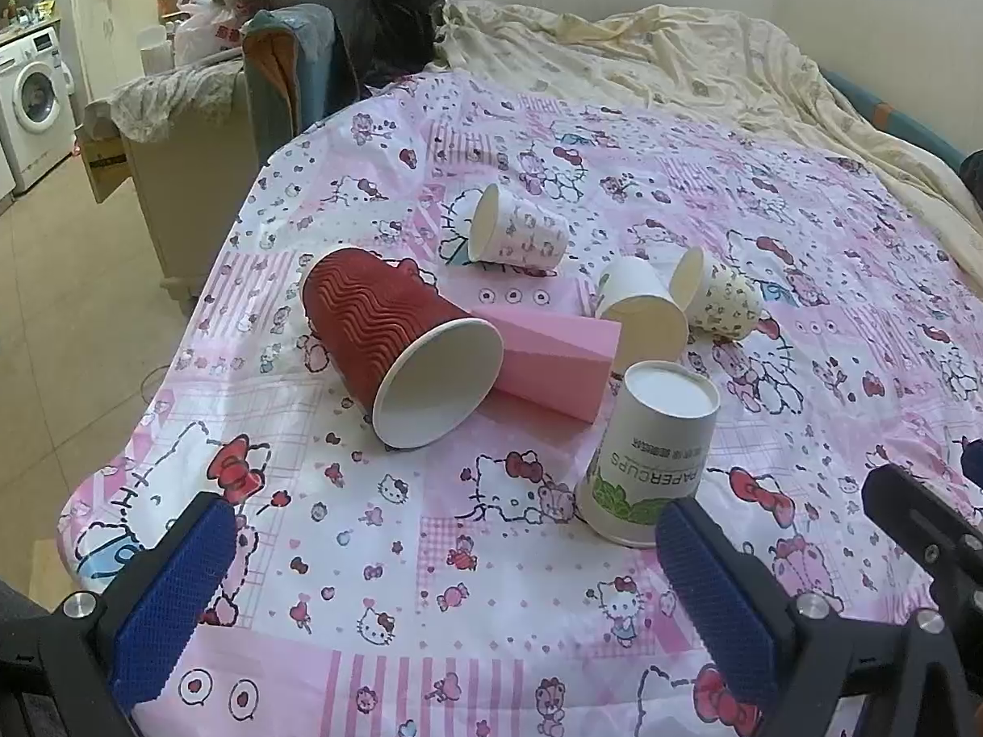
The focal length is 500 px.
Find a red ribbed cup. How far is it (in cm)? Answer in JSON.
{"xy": [398, 344], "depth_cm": 24.8}
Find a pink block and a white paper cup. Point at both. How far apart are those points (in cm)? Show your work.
Pink block: pixel (559, 356), depth ≈ 29.1 cm
White paper cup: pixel (652, 453), depth ≈ 22.6 cm
Gap in the image plane ≈ 5.8 cm
Depth gap = 29.1 − 22.6 = 6.5 cm
Total distance = √(gap in the image plane² + depth gap²) = √(5.8² + 6.5²) = 8.7 cm
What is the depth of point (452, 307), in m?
0.270
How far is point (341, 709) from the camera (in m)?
0.163
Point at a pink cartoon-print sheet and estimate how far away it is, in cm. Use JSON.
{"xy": [442, 647], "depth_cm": 19.4}
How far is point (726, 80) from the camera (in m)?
1.143
